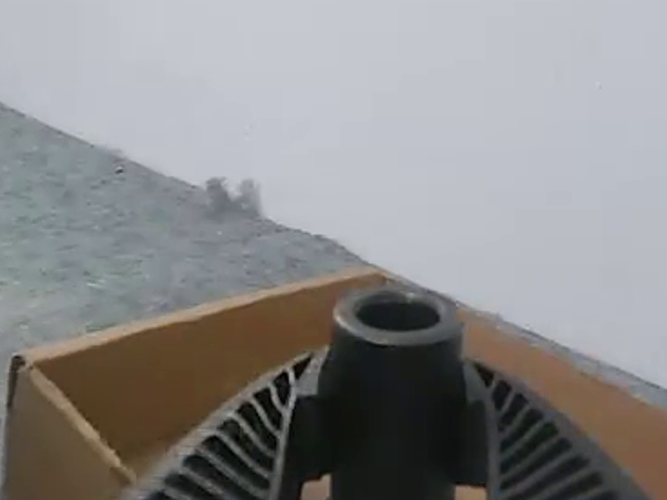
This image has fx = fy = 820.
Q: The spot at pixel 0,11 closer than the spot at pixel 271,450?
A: No.
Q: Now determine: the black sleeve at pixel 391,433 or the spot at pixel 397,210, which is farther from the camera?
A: The spot at pixel 397,210.
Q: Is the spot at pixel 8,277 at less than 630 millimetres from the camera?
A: Yes.
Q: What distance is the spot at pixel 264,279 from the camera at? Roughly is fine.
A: 390 millimetres.
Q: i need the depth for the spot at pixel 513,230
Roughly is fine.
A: 397 millimetres.
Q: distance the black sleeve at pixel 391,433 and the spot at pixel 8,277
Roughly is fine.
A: 269 millimetres.
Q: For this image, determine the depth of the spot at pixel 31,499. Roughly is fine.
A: 219 millimetres.
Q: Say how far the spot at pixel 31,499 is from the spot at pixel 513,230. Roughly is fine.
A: 251 millimetres.
